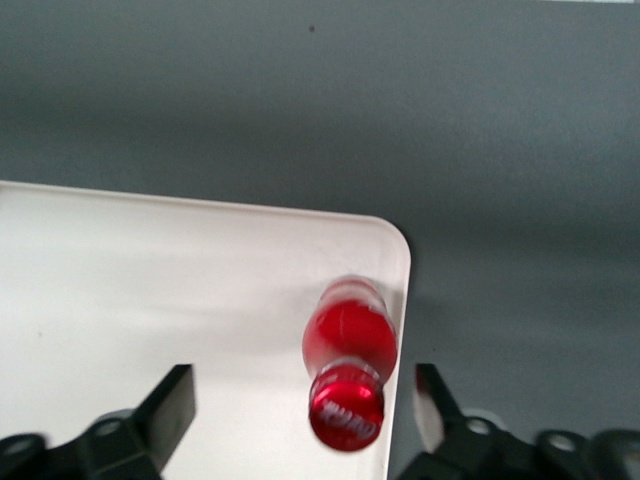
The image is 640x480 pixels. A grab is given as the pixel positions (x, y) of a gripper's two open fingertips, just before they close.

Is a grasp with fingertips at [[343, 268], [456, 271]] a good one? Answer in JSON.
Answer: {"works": false, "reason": "misses"}

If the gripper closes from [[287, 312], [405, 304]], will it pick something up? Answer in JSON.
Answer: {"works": false, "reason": "misses"}

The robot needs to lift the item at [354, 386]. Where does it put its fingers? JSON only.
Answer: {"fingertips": [[287, 382], [405, 384]]}

